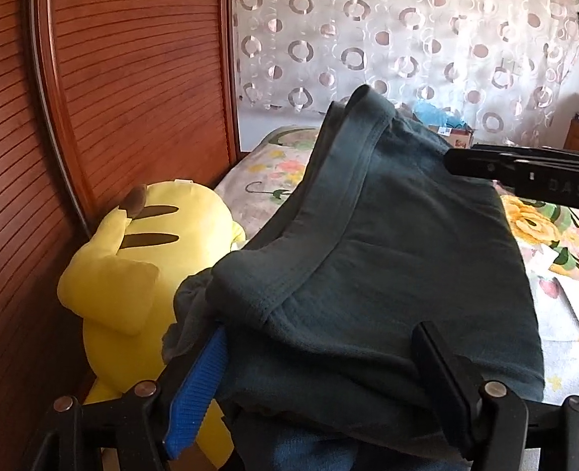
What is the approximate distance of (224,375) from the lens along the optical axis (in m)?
0.106

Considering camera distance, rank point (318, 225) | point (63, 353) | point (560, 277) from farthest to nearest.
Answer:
point (63, 353)
point (560, 277)
point (318, 225)

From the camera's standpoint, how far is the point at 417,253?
0.146 meters

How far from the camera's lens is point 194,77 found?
0.845 meters

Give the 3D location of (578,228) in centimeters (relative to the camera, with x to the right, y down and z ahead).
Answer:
(108.3, -4.9, 79.9)

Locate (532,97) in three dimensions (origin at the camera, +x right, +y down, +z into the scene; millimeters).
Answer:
(1565, -952, 1446)

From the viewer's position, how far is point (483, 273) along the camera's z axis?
132 millimetres

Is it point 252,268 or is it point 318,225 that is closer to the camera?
point 252,268

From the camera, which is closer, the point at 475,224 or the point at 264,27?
the point at 475,224

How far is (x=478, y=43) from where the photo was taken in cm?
139.6

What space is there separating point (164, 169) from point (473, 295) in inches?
32.12

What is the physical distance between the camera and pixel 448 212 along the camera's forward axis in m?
0.170

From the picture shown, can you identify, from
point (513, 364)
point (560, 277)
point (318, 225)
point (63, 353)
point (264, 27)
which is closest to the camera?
point (513, 364)

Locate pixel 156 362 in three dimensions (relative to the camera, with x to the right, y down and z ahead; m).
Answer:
(-0.158, 0.144, 0.320)

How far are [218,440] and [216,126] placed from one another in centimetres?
99.0

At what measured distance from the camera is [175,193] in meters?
0.554

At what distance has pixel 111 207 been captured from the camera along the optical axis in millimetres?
599

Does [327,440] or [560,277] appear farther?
[560,277]

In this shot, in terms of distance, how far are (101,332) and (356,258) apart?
0.361 metres

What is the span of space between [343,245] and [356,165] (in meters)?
0.065

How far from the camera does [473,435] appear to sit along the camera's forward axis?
5.2cm

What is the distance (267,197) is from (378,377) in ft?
2.673

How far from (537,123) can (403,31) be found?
3.576 feet
